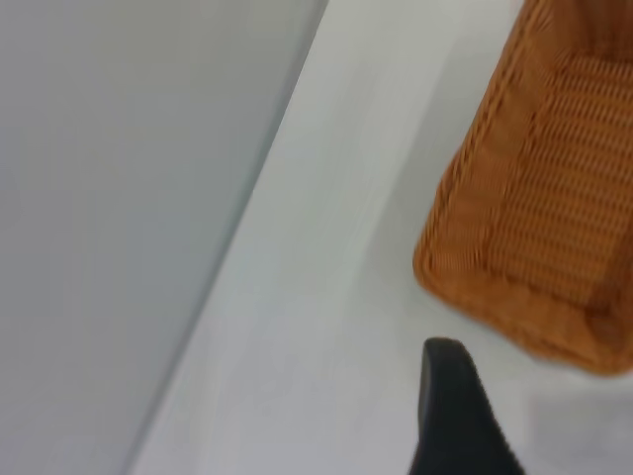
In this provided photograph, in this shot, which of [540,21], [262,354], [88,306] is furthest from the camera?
[262,354]

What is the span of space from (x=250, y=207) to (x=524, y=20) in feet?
1.35

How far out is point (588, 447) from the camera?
1.896 ft

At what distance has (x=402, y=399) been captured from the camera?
2.162 feet

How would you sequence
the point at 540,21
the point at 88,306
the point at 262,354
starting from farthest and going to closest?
1. the point at 262,354
2. the point at 88,306
3. the point at 540,21

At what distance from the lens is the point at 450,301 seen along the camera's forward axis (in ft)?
1.70

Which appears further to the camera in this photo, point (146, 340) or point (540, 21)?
point (146, 340)

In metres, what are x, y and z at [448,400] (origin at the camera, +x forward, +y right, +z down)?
(0.100, 0.021, 0.026)

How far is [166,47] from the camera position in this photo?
55.4 centimetres

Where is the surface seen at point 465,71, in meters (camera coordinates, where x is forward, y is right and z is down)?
(0.663, 0.154, -0.188)

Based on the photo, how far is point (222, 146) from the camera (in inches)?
26.51

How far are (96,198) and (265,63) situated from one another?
0.798ft

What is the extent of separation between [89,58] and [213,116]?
16.1cm

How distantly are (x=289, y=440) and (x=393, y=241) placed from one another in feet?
0.85

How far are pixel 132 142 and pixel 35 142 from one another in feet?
0.30

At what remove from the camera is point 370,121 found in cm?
71.0

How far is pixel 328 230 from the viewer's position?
28.80 inches

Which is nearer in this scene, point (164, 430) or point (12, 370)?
point (12, 370)

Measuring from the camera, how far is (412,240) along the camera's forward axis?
686 mm

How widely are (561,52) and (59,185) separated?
1.507 feet

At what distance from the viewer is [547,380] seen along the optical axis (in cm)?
60.4

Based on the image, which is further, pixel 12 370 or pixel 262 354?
pixel 262 354

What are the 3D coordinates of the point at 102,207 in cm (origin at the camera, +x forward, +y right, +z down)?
(57.4, -20.8, -3.5)
